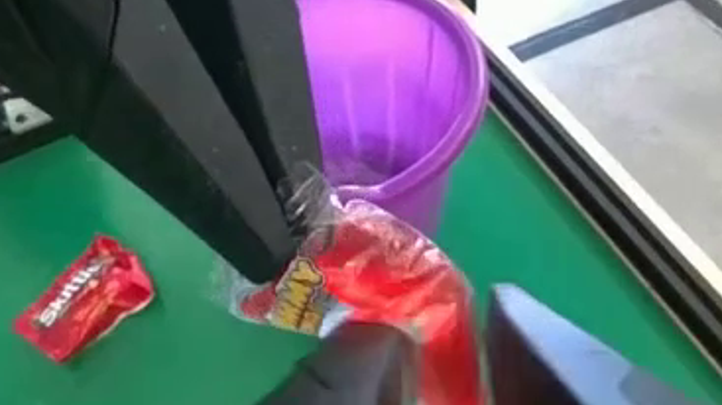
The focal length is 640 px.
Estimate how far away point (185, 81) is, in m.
0.086
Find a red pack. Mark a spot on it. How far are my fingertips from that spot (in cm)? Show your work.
Where the fingertips would meet: pixel (460, 321), depth: about 10.9 cm
Red pack: pixel (101, 291), depth: about 40.0 cm
Forward = object depth - fingertip depth = 40.0 - 10.9 = 29.1 cm
Right of the fingertips: about -19.7 cm
Down from the fingertips: about 3.2 cm
Straight-line distance = sqrt(forward^2 + right^2 + down^2) = sqrt(29.1^2 + (-19.7)^2 + 3.2^2) = 35.3 cm
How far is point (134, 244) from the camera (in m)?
0.435
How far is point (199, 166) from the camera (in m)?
0.086
